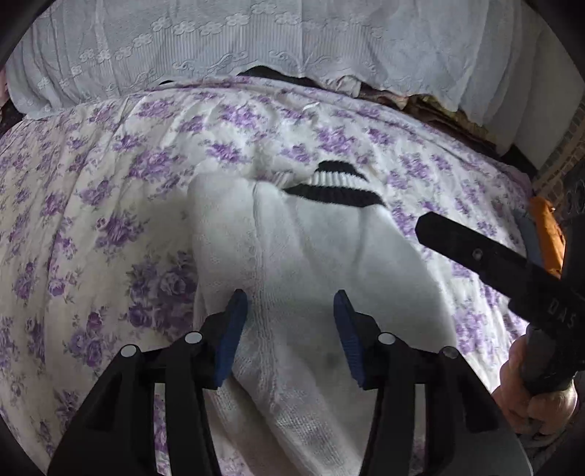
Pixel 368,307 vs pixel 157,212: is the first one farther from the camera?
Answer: no
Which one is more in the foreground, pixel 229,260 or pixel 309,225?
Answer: pixel 229,260
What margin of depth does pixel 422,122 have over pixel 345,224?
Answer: 28.6 cm
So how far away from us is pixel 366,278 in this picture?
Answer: 13.6 cm
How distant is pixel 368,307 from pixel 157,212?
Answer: 18.6 cm
